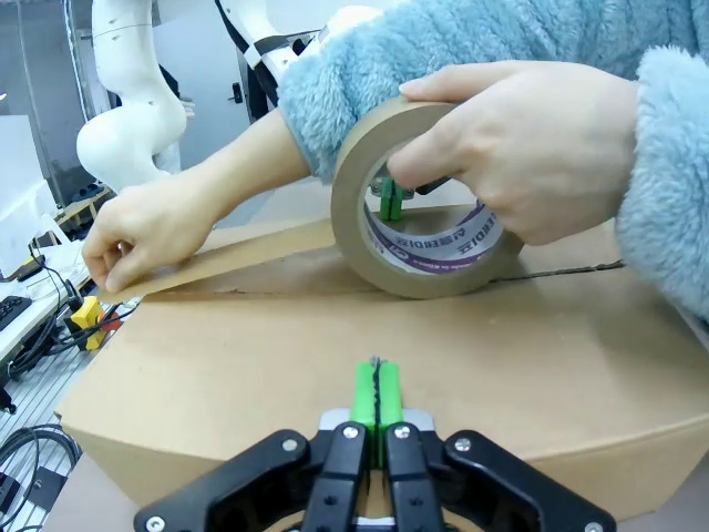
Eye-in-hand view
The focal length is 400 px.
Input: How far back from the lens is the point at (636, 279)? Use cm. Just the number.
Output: 20.5
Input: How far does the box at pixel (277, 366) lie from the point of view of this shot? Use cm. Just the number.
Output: 19.1
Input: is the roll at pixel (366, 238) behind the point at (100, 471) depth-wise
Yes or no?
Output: No
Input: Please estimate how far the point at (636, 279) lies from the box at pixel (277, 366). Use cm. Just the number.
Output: 22.1
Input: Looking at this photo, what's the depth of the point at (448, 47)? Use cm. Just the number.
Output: 21.0
